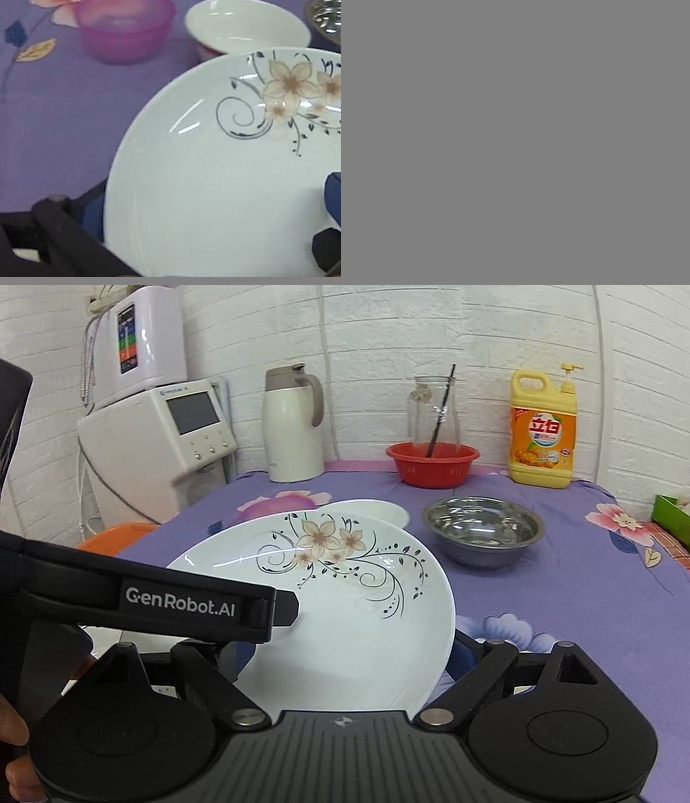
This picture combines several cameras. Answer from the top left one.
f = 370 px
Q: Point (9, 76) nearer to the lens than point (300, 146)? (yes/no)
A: no
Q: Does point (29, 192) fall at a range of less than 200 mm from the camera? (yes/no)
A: no
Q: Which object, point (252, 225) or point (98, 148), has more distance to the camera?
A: point (98, 148)
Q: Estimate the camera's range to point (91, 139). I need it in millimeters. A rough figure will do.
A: 282 mm
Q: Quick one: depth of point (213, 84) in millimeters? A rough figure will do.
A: 171 mm
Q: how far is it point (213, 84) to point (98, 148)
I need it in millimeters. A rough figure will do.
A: 134 mm
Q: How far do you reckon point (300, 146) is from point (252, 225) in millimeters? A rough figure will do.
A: 49 mm
